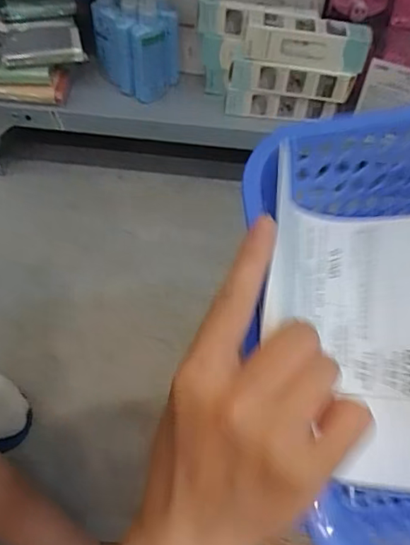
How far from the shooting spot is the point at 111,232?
30.40 inches

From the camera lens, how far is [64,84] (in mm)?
722

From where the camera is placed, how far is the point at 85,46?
2.337 ft

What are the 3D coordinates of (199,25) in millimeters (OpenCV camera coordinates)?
(-7, -318, 718)

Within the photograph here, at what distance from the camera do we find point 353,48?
0.65 meters

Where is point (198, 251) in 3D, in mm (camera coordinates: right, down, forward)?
(-9, -29, 770)

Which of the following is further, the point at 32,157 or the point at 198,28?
the point at 32,157

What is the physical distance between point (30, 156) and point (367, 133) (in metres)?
0.69

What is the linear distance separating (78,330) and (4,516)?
29.1 cm

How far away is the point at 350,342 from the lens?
289 mm

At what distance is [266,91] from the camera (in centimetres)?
70.1

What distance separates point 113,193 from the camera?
829 millimetres

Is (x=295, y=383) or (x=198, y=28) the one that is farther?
(x=198, y=28)

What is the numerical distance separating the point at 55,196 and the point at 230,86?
0.30 m

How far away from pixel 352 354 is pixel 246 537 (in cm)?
12.6

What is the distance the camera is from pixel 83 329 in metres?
0.66

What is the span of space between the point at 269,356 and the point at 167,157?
0.69m

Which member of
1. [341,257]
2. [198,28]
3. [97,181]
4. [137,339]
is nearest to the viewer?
[341,257]

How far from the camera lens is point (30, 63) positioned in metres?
0.70

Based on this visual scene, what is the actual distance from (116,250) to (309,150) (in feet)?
1.68

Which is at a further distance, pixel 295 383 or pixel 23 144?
pixel 23 144

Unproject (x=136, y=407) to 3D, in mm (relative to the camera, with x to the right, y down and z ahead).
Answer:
(-81, 158, 600)

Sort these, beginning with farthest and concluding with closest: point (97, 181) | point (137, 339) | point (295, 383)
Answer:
point (97, 181) > point (137, 339) > point (295, 383)
